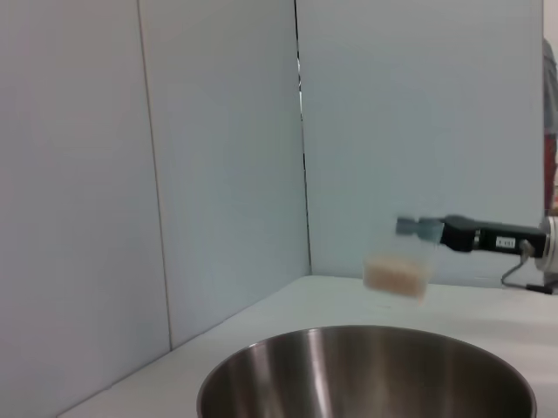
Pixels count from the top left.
**Guess how far point (445, 35) is from the lens. Use m.**
0.829 meters

**Say the depth of point (202, 341). Use m.**
0.697 meters

**Camera-to-point (269, 283) range in m?**
0.884 meters

**What's the z-distance of point (255, 53) from the camera in m?**
0.831 meters

**What's the distance from my viewpoint to point (23, 313) in m?**
0.498 meters

